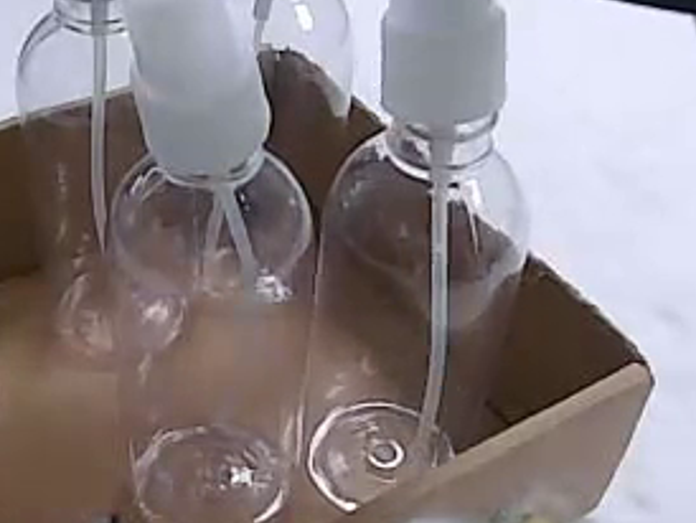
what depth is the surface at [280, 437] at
The depth is 0.269 m.

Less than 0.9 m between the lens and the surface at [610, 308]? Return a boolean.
true

